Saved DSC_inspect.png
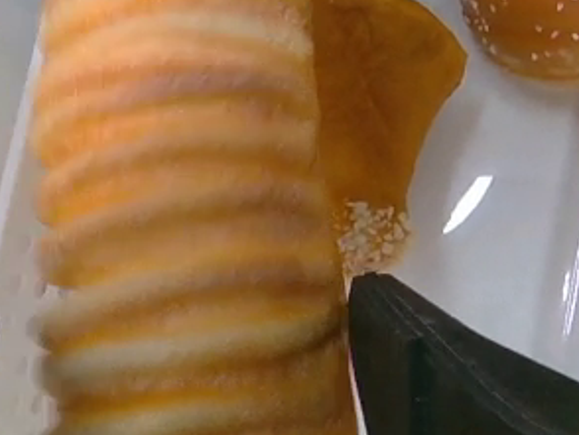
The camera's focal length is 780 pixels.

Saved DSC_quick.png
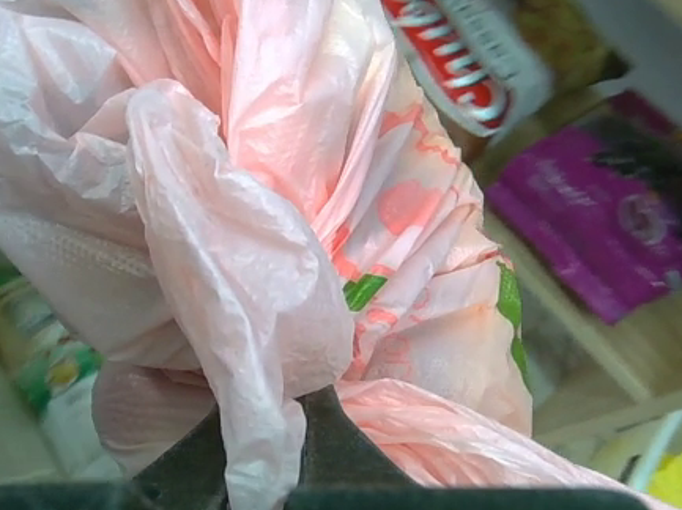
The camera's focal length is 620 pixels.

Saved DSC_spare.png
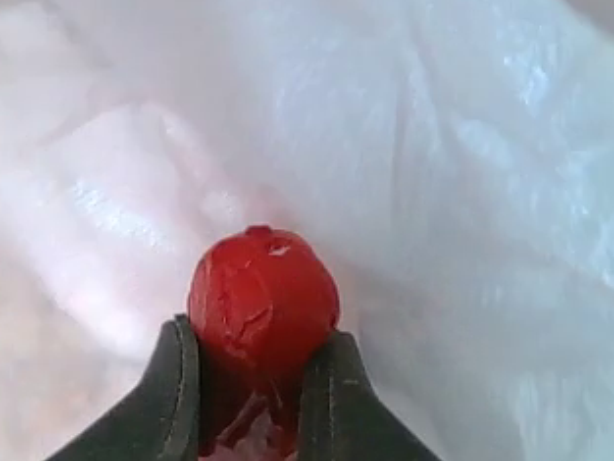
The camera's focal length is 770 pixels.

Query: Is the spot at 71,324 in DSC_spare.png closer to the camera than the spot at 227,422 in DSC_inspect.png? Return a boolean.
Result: False
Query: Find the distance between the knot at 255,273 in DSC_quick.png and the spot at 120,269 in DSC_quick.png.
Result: 0.038 m
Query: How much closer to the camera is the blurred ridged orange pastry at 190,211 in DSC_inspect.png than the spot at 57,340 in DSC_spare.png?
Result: 0.073 m
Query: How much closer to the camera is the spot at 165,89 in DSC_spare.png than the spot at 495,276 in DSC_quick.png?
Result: 0.038 m
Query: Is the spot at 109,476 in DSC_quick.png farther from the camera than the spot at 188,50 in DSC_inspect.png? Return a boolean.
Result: True
